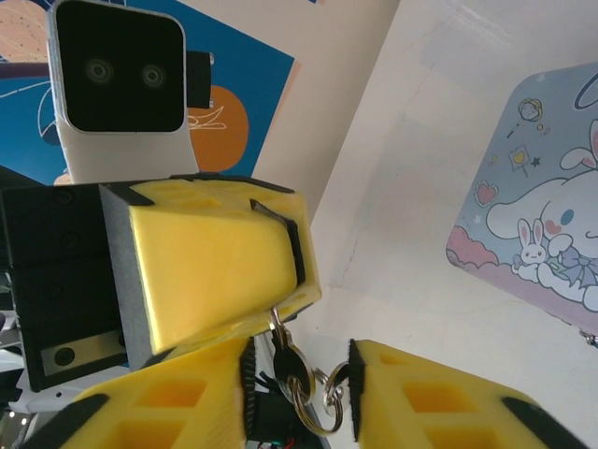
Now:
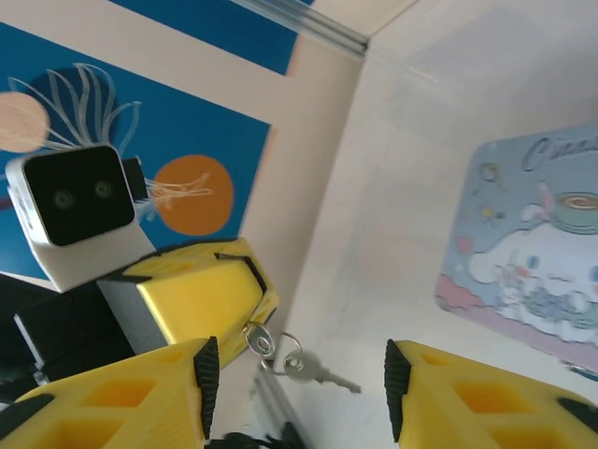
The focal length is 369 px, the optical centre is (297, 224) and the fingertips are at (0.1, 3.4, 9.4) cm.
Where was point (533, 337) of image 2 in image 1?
[552, 302]
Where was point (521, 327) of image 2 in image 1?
[539, 290]
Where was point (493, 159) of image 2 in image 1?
[539, 95]
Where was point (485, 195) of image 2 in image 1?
[522, 137]
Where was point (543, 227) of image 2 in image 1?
[588, 177]
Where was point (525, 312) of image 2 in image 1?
[547, 274]
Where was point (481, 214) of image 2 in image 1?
[513, 160]
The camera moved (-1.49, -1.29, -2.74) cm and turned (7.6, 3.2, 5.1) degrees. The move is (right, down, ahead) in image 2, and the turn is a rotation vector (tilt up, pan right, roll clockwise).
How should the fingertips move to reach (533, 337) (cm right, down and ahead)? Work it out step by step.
In image 1: (552, 302)
Lens distortion: small
With the camera's turn undone = (552, 302) rotated by (-7.6, -3.2, -5.1) degrees = (538, 328)
Shift in y = 328 − 337 = -9 px, too small to triangulate
Estimated depth ≈ 20.0 cm
Right of the camera ≈ 13.0 cm
Down from the camera ≈ 6.2 cm
From the fingertips = (right, down, depth) − fingertips = (13.0, 6.2, 20.0) − (0.1, 3.4, 9.4) = (12.9, 2.8, 10.6) cm
Between the fingers? no
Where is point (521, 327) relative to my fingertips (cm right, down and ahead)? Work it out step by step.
In image 1: (539, 290)
Lens distortion: small
With the camera's turn undone = (539, 290) rotated by (-7.6, -3.2, -5.1) degrees = (524, 318)
Shift in y = 318 − 327 = -9 px, too small to triangulate
Estimated depth ≈ 20.8 cm
Right of the camera ≈ 12.8 cm
Down from the camera ≈ 5.9 cm
From the fingertips = (right, down, depth) − fingertips = (12.8, 5.9, 20.8) − (0.1, 3.4, 9.4) = (12.7, 2.5, 11.4) cm
Between the fingers? no
